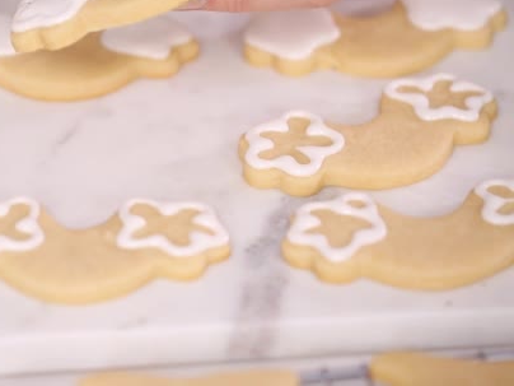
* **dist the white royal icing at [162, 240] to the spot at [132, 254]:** 0.4 inches
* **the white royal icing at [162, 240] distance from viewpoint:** 18.2 inches
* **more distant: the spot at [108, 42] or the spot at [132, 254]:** The spot at [108, 42]
